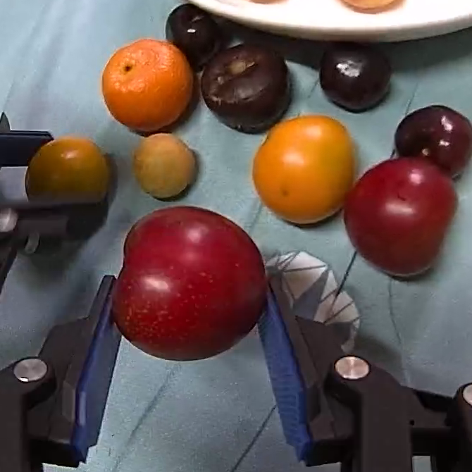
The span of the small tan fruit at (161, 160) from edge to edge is 2.9 centimeters.
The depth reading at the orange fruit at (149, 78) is 19.2 centimeters.
